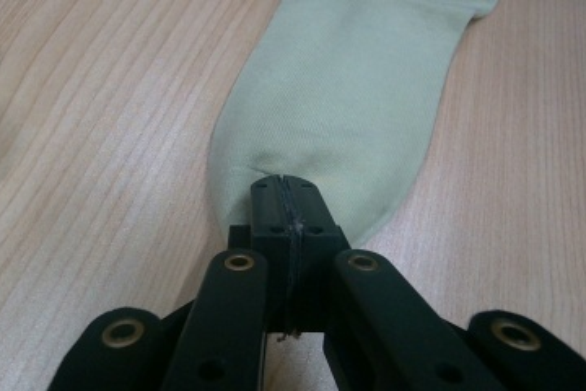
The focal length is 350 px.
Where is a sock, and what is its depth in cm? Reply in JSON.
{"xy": [342, 105], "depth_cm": 13.2}
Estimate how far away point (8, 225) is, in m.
0.108
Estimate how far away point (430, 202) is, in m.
0.121
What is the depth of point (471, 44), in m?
0.155
